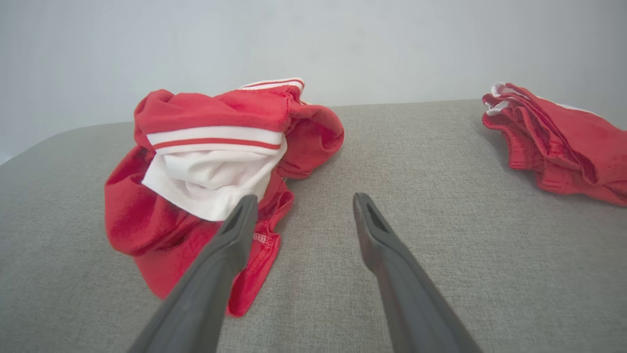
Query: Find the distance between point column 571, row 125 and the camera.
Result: Approximately 20.3 centimetres.
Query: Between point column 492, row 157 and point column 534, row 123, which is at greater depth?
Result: My answer is point column 492, row 157.
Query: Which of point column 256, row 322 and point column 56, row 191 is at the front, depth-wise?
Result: Point column 256, row 322 is in front.
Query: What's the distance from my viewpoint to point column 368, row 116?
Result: Depth: 36.2 centimetres.
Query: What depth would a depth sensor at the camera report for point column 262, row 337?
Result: Somewhere near 15.3 centimetres.
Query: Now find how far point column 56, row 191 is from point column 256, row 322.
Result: They're about 33.4 centimetres apart.
